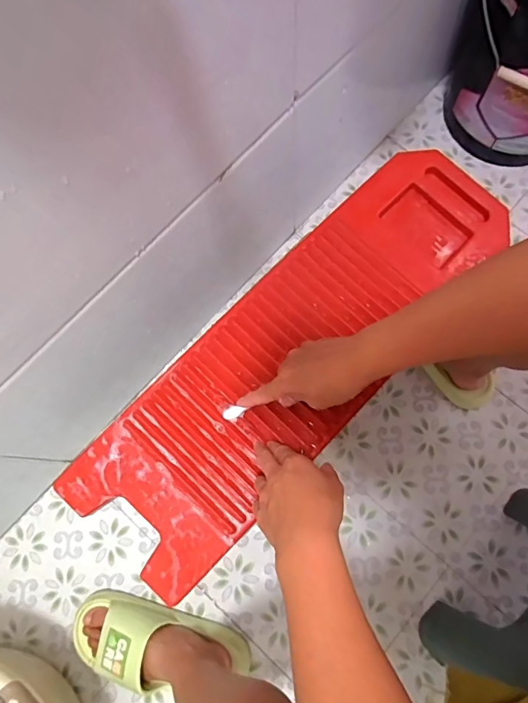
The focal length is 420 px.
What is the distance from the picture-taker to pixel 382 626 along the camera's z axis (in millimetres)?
645

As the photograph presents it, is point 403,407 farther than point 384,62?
No

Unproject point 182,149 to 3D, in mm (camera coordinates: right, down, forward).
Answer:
(-85, -212, 459)

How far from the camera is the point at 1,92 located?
0.298 metres

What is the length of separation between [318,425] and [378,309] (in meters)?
0.162

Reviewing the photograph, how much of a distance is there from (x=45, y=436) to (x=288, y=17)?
0.701m

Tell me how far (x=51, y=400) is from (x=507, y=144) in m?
0.992

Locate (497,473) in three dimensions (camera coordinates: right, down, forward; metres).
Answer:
(0.413, 0.216, 0.703)

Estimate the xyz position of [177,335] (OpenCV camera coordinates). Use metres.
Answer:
(-0.162, -0.027, 0.801)

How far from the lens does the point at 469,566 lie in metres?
0.660

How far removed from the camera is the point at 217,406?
1.598ft

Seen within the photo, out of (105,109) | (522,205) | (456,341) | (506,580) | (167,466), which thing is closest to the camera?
(456,341)

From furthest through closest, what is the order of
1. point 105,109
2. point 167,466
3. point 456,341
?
point 167,466 → point 105,109 → point 456,341

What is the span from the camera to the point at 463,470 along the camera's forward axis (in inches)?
27.77

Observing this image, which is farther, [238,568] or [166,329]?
[166,329]

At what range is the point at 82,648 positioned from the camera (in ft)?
2.083

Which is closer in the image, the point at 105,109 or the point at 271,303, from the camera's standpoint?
the point at 105,109

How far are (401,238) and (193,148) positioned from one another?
10.95 inches

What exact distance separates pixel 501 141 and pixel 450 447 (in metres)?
0.615

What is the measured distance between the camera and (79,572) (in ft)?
2.289

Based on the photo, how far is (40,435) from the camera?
2.387ft

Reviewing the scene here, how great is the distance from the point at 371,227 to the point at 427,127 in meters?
0.558

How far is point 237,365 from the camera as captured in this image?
19.49 inches
